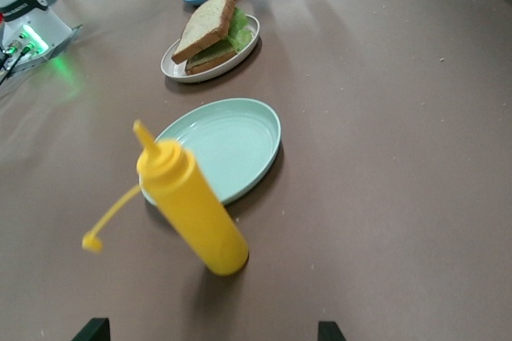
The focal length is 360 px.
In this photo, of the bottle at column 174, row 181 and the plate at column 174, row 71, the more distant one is the plate.
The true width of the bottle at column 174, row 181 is four centimetres.
